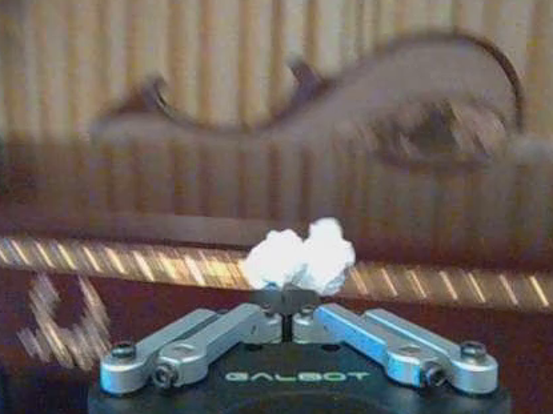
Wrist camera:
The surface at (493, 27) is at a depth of 233 centimetres.
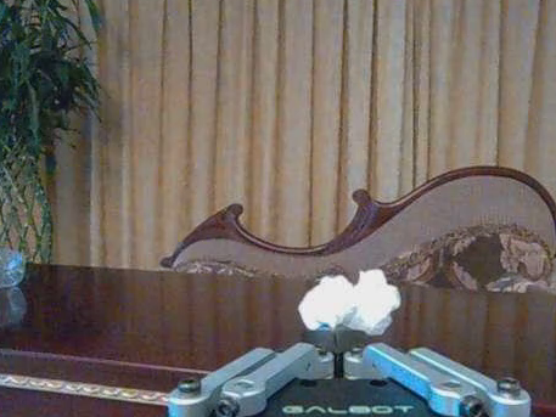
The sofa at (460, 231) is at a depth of 168 centimetres.
